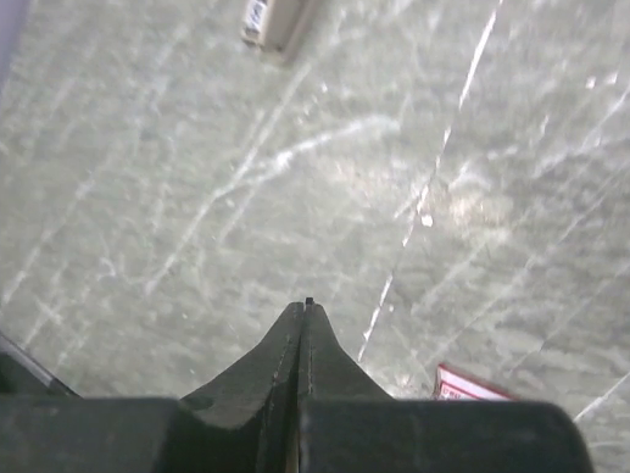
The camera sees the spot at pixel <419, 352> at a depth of 299mm.
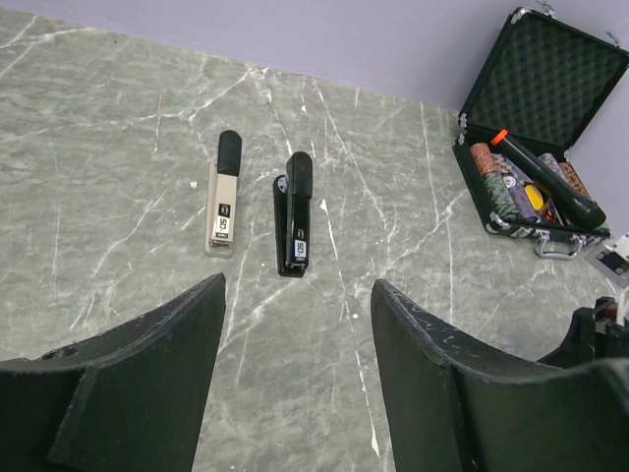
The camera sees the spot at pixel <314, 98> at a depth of 660mm.
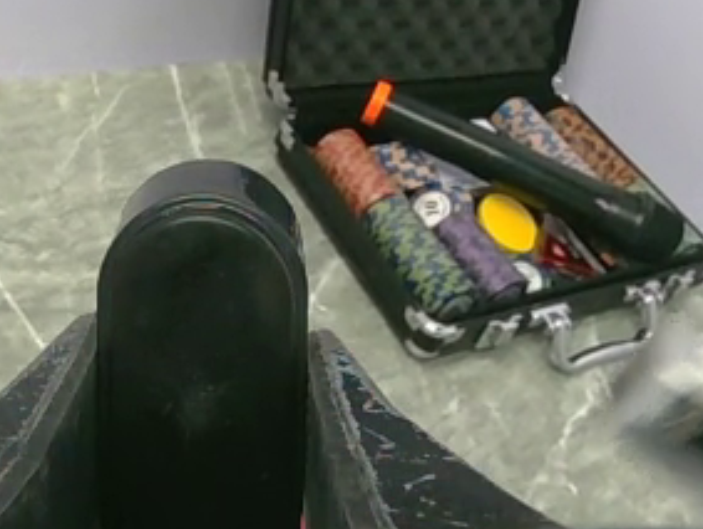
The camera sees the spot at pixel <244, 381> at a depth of 128mm.
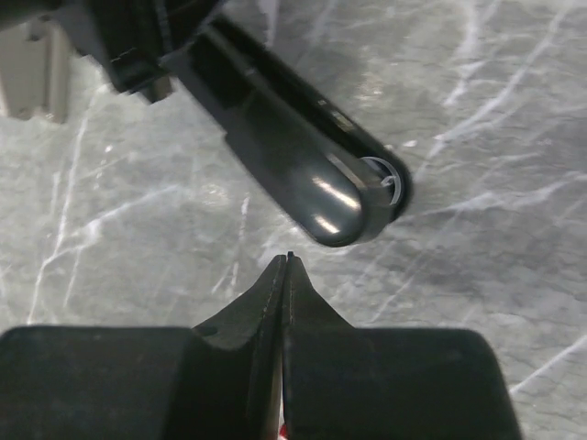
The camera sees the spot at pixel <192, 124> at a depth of 204mm.
